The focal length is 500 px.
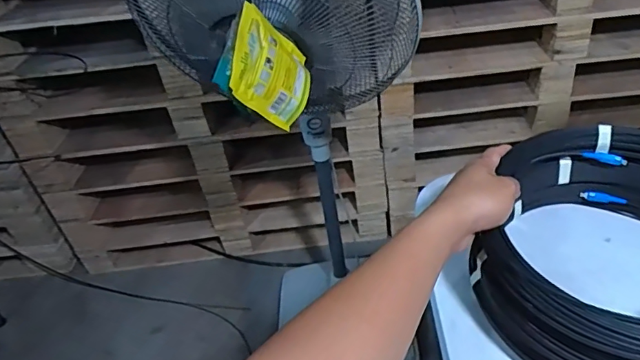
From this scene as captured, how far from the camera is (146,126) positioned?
4.552 feet

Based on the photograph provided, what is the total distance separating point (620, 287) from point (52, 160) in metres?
1.400

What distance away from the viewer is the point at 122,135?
1.424m

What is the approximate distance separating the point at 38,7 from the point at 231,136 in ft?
1.859

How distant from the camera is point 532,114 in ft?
4.569

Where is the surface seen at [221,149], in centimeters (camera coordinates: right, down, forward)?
(-26.8, -8.7, 141.7)

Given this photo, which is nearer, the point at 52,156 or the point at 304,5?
the point at 304,5

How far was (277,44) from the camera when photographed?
0.645m

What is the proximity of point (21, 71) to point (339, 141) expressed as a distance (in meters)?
0.816

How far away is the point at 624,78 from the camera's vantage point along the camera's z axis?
1.282 m

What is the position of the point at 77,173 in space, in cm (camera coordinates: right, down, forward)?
(-66.8, -2.2, 147.1)

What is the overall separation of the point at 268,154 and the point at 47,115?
56.1cm

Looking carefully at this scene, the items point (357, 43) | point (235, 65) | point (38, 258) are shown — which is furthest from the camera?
point (38, 258)

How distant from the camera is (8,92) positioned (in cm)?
131.6

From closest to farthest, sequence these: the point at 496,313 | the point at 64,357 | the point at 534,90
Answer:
the point at 496,313, the point at 534,90, the point at 64,357

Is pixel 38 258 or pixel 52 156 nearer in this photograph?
pixel 52 156

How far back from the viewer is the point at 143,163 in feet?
4.879

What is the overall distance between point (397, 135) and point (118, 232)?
2.981 ft

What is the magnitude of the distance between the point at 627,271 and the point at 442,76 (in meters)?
0.859

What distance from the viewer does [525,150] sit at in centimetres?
55.1

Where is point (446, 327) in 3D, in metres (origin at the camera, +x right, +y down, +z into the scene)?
(0.136, 0.157, 0.536)

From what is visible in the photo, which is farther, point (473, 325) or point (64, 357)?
point (64, 357)

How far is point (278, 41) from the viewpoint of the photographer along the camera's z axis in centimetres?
65.0
